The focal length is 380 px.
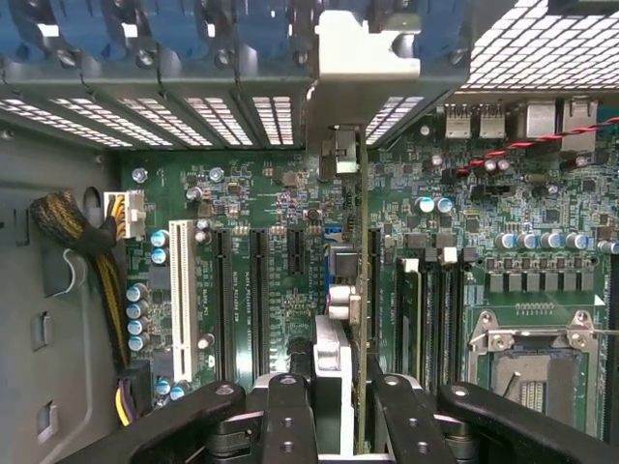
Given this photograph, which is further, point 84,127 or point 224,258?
point 224,258

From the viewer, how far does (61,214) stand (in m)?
0.141

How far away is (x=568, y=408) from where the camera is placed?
21.9 cm

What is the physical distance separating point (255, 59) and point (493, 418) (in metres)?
0.106

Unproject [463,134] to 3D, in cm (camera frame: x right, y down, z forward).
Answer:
(7.9, -5.2, 19.4)

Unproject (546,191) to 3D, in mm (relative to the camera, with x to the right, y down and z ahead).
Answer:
(128, -24, 203)

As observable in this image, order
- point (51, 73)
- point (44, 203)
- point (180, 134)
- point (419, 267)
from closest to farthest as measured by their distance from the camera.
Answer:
point (51, 73) < point (44, 203) < point (180, 134) < point (419, 267)

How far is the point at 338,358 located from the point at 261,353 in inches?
4.06

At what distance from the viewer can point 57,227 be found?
0.459 ft

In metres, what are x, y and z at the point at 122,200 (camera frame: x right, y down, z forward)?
(-0.091, -0.018, 0.185)

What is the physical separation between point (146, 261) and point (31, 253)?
0.214 feet

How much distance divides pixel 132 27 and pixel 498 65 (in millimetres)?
129

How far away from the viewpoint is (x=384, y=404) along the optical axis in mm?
95

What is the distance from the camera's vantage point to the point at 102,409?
0.646ft

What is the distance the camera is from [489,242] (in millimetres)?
214

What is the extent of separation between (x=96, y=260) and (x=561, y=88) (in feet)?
0.768

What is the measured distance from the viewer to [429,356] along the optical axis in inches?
8.46

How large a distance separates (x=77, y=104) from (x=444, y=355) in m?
0.208

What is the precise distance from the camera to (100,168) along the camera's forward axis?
0.648 ft

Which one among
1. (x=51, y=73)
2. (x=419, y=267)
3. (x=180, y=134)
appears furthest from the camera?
(x=419, y=267)

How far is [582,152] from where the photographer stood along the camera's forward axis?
0.617 ft

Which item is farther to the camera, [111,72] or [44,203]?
[44,203]

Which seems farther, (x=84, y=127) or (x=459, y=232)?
(x=459, y=232)
